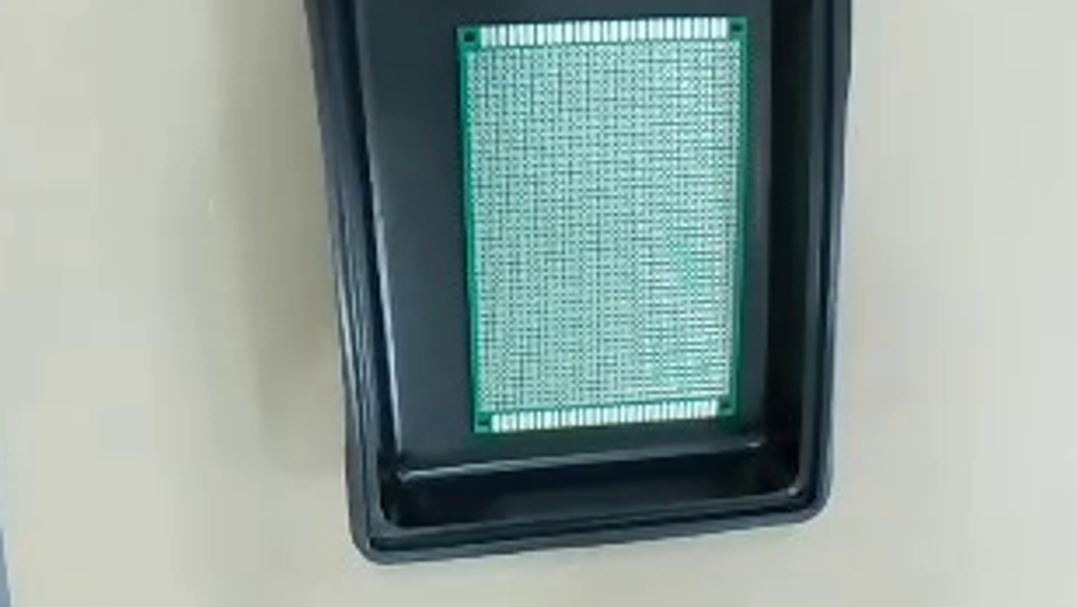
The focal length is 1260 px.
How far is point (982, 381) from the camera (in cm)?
37.1
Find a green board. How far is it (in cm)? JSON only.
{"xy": [605, 130], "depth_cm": 33.9}
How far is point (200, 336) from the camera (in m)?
0.36
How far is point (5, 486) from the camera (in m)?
0.38
